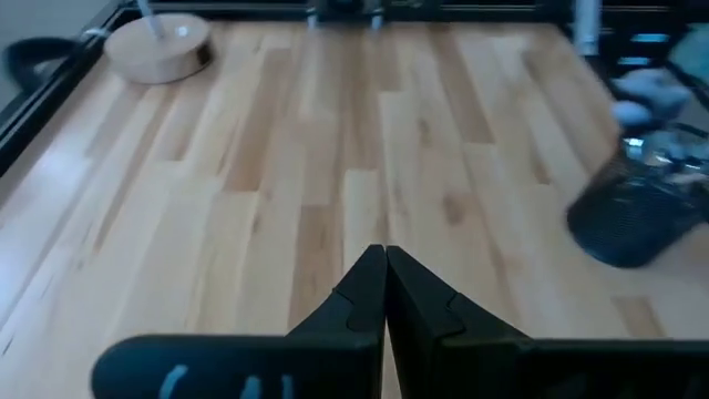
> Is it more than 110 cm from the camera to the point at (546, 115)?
no
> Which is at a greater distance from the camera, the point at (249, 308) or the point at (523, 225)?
the point at (523, 225)
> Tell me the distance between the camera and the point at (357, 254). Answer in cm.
about 32.3 cm
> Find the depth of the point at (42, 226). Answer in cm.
about 33.8 cm
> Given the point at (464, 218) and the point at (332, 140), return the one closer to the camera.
the point at (464, 218)
